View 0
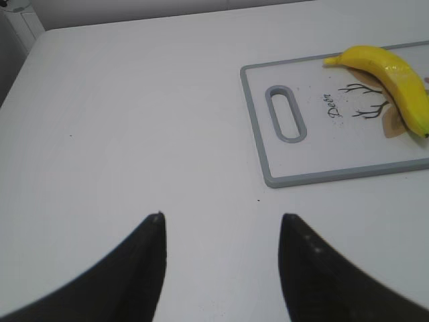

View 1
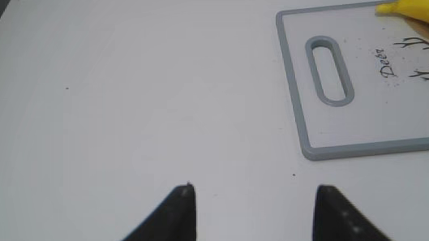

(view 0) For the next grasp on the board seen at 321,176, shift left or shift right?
Right
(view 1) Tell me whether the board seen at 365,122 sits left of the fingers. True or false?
False
